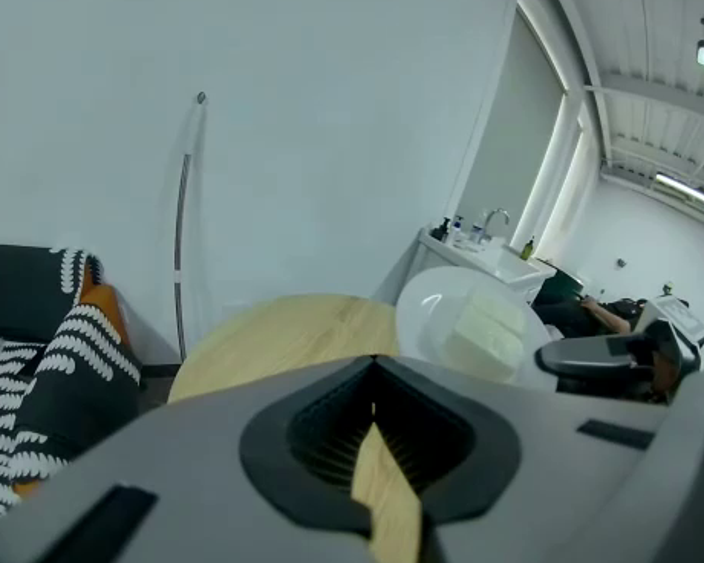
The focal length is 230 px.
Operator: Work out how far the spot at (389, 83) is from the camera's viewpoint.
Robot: 643 millimetres
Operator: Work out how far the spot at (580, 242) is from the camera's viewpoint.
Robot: 2830 millimetres
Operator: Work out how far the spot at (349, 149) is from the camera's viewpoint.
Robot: 736 millimetres
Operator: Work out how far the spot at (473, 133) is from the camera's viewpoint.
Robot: 929 millimetres
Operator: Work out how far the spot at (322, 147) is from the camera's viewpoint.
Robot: 694 millimetres
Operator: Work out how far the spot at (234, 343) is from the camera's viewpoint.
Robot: 410 millimetres
